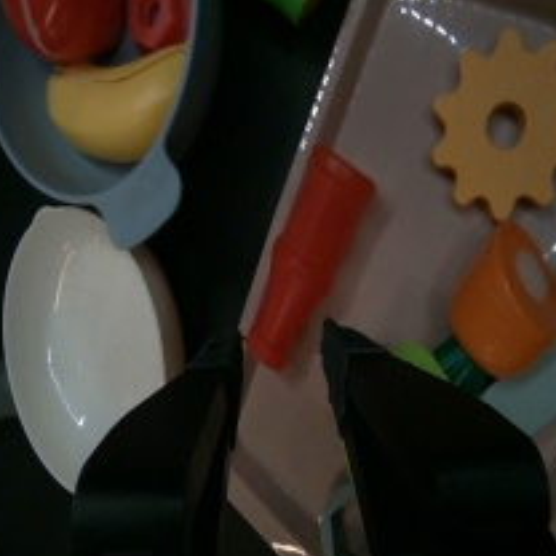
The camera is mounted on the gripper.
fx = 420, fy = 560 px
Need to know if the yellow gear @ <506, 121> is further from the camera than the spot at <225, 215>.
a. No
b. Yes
a

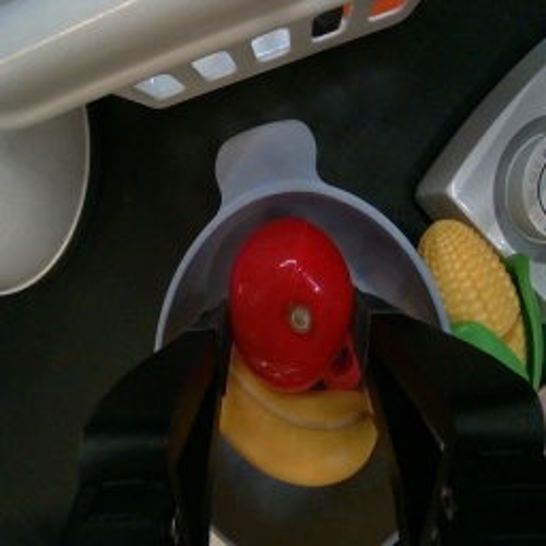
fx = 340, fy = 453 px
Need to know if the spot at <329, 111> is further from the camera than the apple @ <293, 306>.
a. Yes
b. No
a

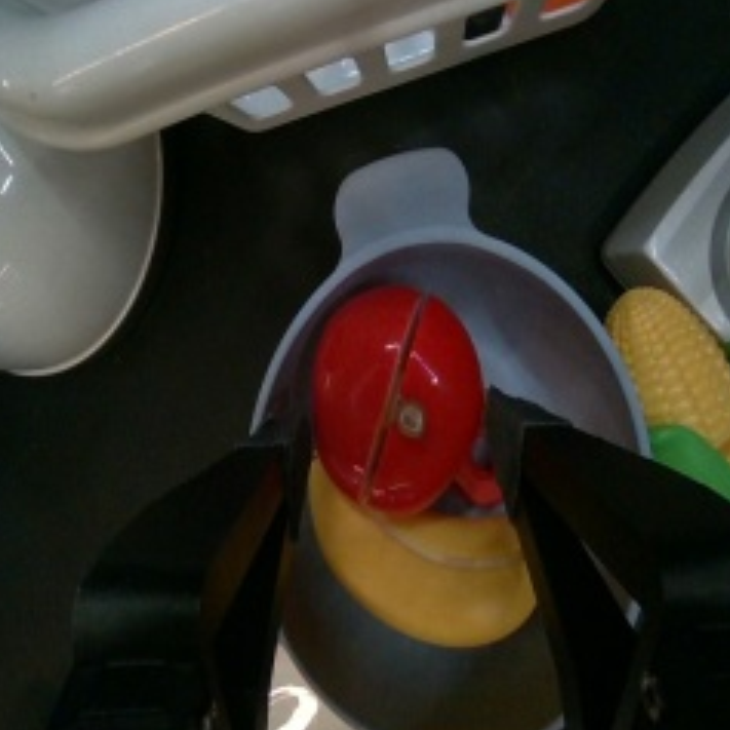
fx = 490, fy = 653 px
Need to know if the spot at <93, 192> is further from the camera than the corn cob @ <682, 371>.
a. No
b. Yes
b

